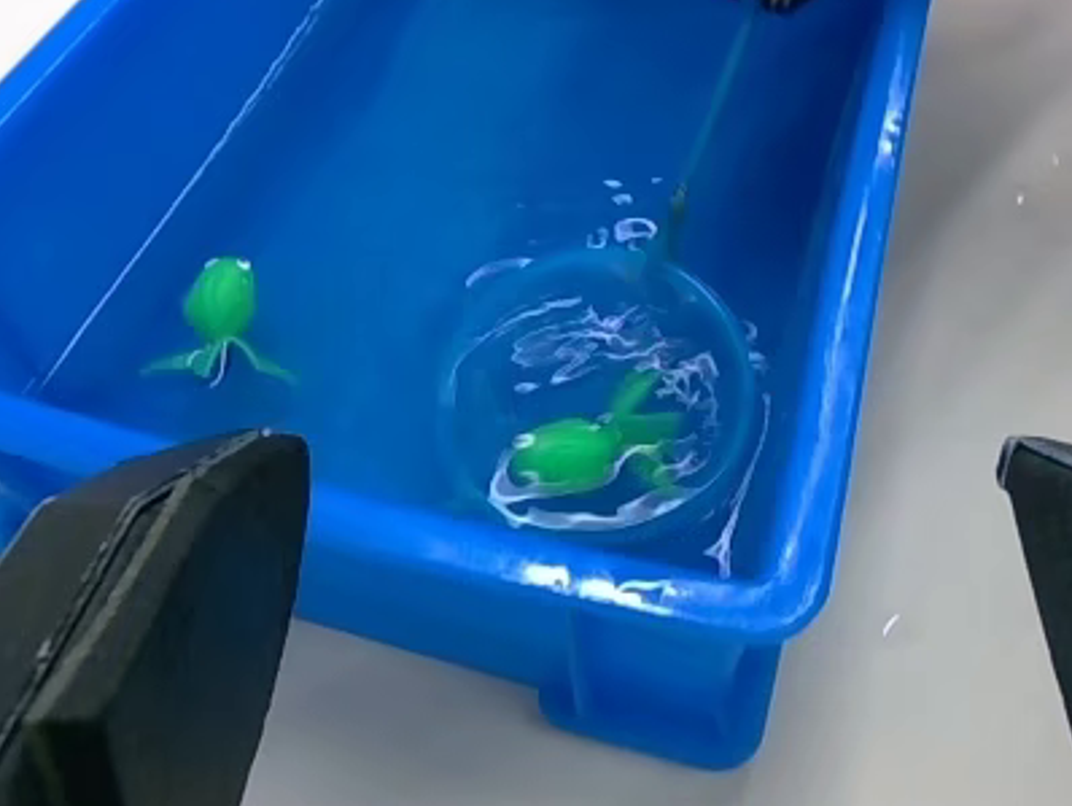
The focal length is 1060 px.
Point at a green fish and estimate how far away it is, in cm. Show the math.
Pixel: (222, 297)
Edge pixels: (215, 260), (219, 378)
Size in the image = √((219 − 215)² + (378 − 260)²) = 118 px
Real size ≈ 2.8 cm
Distance = focal length × real size / size in the image = 1060 × 2.8 / 118 = 25.2 cm
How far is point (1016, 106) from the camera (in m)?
0.347
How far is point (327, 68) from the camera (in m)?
0.319
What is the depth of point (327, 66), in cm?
31.9
